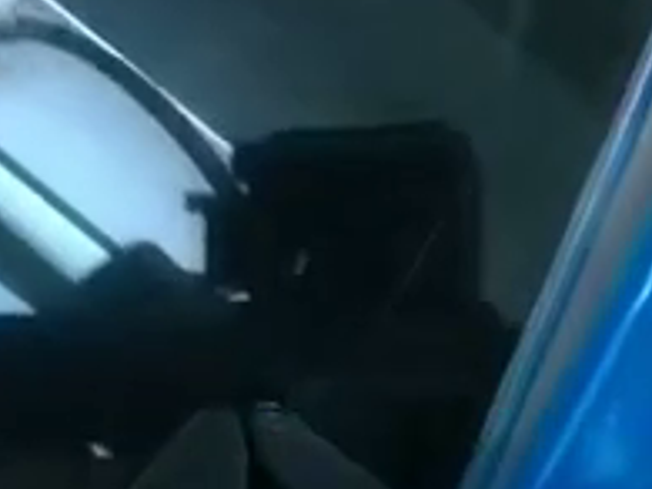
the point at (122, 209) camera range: 5 in
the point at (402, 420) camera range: 5 in
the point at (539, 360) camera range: 5 in
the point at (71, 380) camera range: 5 in
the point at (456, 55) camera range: 5 in
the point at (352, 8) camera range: 5 in
